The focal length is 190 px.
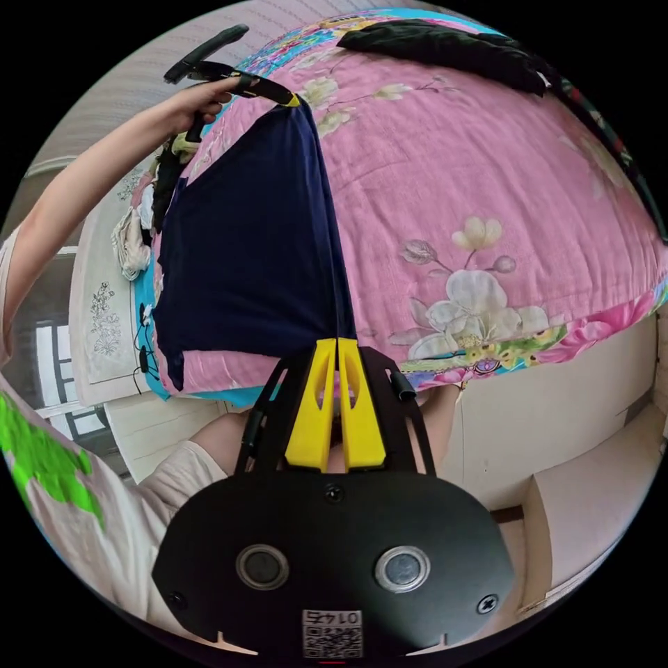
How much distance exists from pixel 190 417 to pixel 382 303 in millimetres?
1626

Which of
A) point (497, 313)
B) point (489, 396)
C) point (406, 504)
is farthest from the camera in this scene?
point (489, 396)

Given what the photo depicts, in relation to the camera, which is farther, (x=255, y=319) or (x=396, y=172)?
(x=255, y=319)

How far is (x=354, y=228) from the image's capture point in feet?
0.573

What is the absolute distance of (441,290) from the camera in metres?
0.147

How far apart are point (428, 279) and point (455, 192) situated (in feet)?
0.284

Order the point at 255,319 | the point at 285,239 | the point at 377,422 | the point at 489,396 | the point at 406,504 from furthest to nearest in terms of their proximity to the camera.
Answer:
the point at 489,396, the point at 255,319, the point at 285,239, the point at 377,422, the point at 406,504

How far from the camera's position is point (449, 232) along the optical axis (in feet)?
0.434

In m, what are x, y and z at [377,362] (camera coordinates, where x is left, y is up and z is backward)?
(-0.023, -0.010, -0.098)

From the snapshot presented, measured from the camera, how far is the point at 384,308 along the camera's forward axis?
0.174 m

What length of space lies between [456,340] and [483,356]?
0.149ft

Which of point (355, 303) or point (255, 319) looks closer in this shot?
point (355, 303)

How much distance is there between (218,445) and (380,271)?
0.512 m

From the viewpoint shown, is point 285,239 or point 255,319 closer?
point 285,239

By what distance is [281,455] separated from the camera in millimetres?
59

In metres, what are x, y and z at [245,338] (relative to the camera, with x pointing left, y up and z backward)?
(0.134, 0.007, -0.278)

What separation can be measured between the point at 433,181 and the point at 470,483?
1095 mm

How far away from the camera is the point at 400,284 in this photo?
163 mm

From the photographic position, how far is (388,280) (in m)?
0.167

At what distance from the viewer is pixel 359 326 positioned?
7.51 inches

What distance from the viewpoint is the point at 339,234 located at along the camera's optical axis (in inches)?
7.27

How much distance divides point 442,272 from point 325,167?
0.183 metres

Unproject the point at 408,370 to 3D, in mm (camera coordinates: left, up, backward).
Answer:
(-82, -30, -203)
